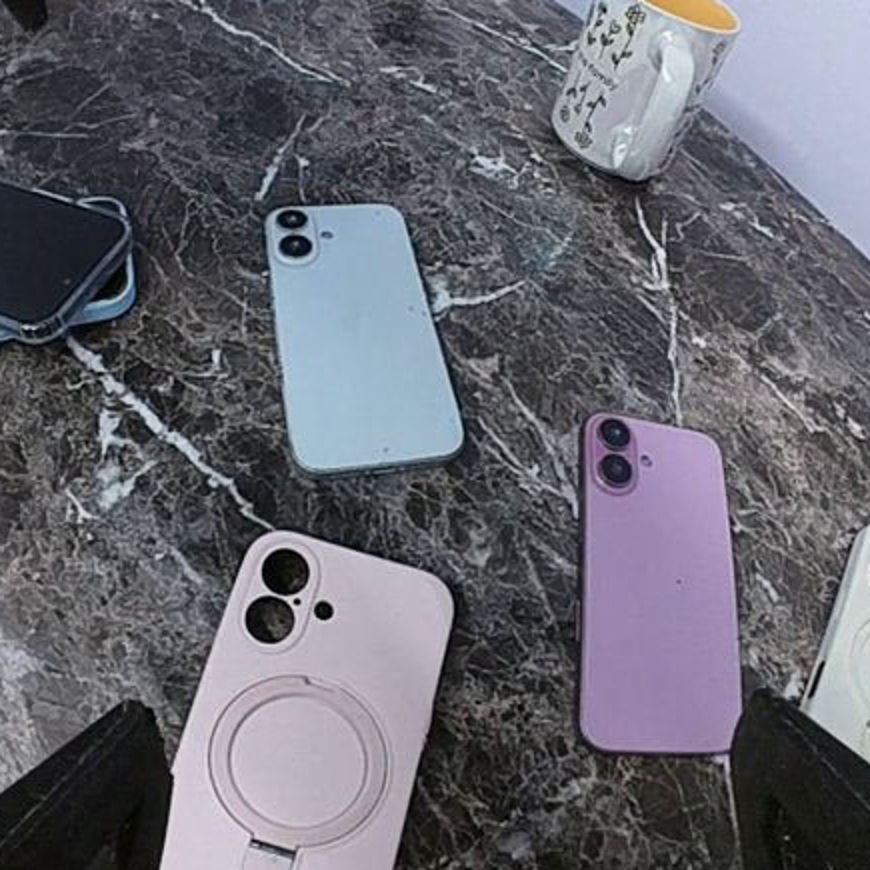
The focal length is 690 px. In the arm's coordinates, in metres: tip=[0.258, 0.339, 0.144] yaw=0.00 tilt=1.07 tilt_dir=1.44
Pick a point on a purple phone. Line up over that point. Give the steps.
Purple phone: pixel (661, 611)
Going straight down, the gripper lands at: (358, 783)
Error right in the picture ≈ 0.114 m
Error up in the picture ≈ 0.065 m
Picture right, in the arm's axes = (cos(yaw), sin(yaw)) = (cos(0.00), sin(0.00)) = (1.000, 0.000)
Picture up, in the arm's axes = (-sin(yaw), cos(yaw)) = (0.000, 1.000)
Move = error right × picture right + error up × picture up = 0.114 × (1.000, 0.000) + 0.065 × (0.000, 1.000) = (0.114, 0.065) m
New position = tip + move = (0.258, 0.339) + (0.114, 0.065) = (0.372, 0.404) m
Length of the move = √(0.114² + 0.065²) = 0.131 m
Lined up before the move (within 0.02 m)? 0.131 ≥ 0.02, so no
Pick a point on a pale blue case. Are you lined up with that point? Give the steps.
Pale blue case: pixel (111, 309)
Going straight down, the gripper lands at: (358, 783)
Error right in the picture ≈ -0.122 m
Error up in the picture ≈ 0.176 m
Picture right, in the arm's axes = (cos(yaw), sin(yaw)) = (cos(0.00), sin(0.00)) = (1.000, 0.000)
Picture up, in the arm's axes = (-sin(yaw), cos(yaw)) = (0.000, 1.000)
Move = error right × picture right + error up × picture up = -0.122 × (1.000, 0.000) + 0.176 × (0.000, 1.000) = (-0.122, 0.176) m
New position = tip + move = (0.258, 0.339) + (-0.122, 0.176) = (0.136, 0.515) m
Length of the move = √((-0.122)² + 0.176²) = 0.214 m
Lined up (within 0.02 m)? 0.214 ≥ 0.02, so no
